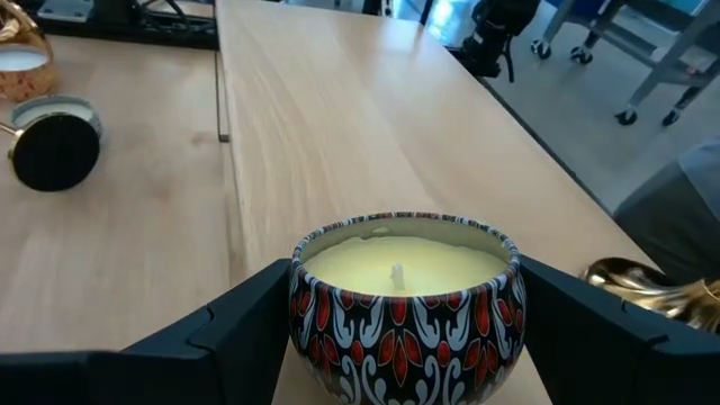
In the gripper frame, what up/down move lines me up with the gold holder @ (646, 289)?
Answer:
2.9 cm down
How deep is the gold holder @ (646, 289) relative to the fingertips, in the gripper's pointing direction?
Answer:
3.4 cm
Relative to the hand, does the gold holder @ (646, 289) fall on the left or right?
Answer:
right
